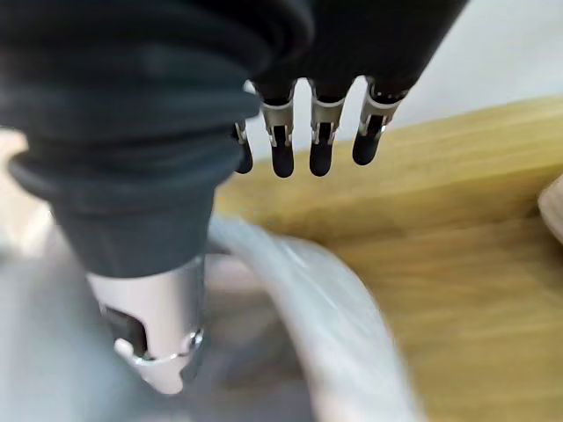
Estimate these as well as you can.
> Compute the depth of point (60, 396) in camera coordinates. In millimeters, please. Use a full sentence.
The distance from the camera to point (60, 396) is 87 millimeters.
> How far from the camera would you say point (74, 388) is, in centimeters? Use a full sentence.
From where the picture was taken, point (74, 388) is about 8.7 centimeters away.
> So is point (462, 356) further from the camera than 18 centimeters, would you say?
no
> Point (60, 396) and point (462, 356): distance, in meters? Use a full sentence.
A string stretched from point (60, 396) to point (462, 356) would measure 0.153 meters.
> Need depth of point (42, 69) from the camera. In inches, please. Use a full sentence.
In camera coordinates, point (42, 69) has a depth of 1.4 inches.
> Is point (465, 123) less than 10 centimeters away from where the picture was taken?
no
